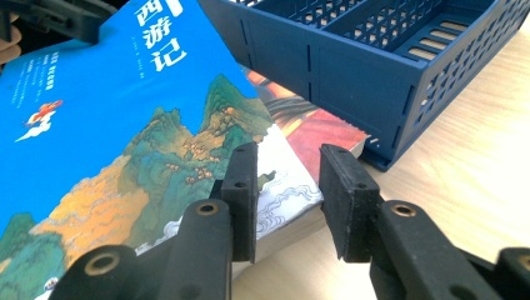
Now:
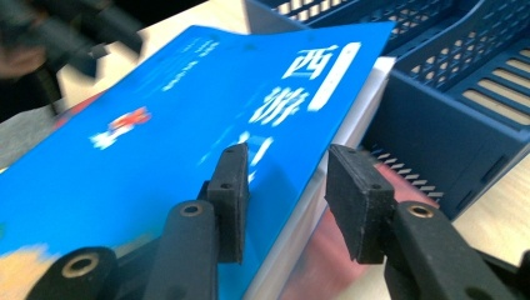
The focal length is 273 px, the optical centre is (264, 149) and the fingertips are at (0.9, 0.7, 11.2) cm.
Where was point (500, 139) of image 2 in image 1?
[407, 71]
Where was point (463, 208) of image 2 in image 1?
[397, 145]
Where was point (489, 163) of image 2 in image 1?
[405, 95]
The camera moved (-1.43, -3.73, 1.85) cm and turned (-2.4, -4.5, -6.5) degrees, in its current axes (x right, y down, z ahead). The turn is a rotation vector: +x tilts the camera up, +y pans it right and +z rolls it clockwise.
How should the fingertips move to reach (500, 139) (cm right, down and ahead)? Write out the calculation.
Same point in image 1: (407, 71)
Lens distortion: small
Without the rotation = (407, 71) rotated by (2.4, 4.5, 6.5) degrees = (447, 73)
Disparity in y = 73 - 139 = -66 px
Pixels from centre = 73 - 149 = -76 px
Depth = (focal length * move down - pixels from centre * move ahead) / disparity = (273 * (-3.73) - (-76) * 1.85) / (-66) = (-1018.29 - (-140.6)) / (-66) = -877.69 / (-66) = 13.3 cm
Right of the camera = (x - centre x) * depth / focal length = (500 - 264) * 13.3 / 273 = 11.5 cm
Down from the camera = (y - centre y) * depth / focal length = (139 - 149) * 13.3 / 273 = -0.5 cm
Offset = (right, down, depth) - fingertips = (11.5, -0.5, 13.3) - (0.9, 0.7, 11.2) = (10.6, -1.2, 2.1) cm
Would closing now pinch that exact spot? no
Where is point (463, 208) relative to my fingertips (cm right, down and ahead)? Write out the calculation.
Same point in image 1: (397, 145)
Lens distortion: small
Without the rotation = (397, 145) rotated by (2.4, 4.5, 6.5) degrees = (425, 150)
Disparity in y = 150 - 208 = -58 px
Pixels from centre = 150 - 149 = 1 px
Depth = (focal length * move down - pixels from centre * move ahead) / disparity = (273 * (-3.73) - 1 * 1.85) / (-58) = (-1018.29 - 1.85) / (-58) = -1020.14 / (-58) = 17.6 cm
Right of the camera ~ 13.0 cm
Down from the camera ~ 3.8 cm
Offset = (right, down, depth) - fingertips = (13.0, 3.8, 17.6) - (0.9, 0.7, 11.2) = (12.1, 3.1, 6.4) cm
Would closing now pinch that exact spot? no
